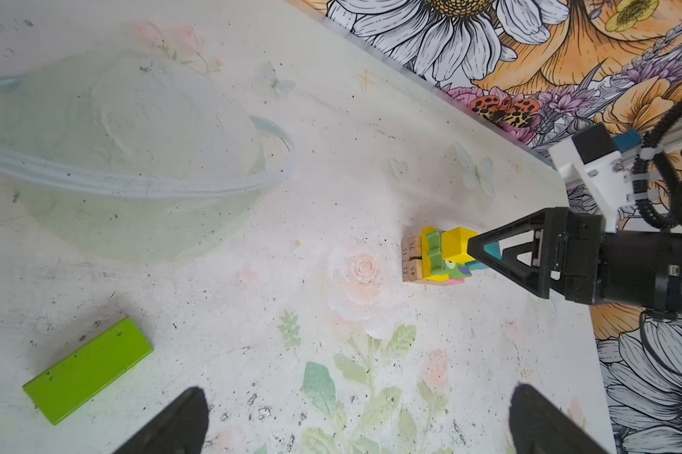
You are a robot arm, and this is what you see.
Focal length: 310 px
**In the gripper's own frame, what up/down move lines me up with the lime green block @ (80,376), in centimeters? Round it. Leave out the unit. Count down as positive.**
8

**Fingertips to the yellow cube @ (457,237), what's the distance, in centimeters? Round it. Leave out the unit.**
28

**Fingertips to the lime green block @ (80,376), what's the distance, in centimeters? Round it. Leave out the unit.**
21

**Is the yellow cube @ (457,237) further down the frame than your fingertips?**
no

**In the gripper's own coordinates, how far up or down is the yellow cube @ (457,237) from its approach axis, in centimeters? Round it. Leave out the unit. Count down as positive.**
8

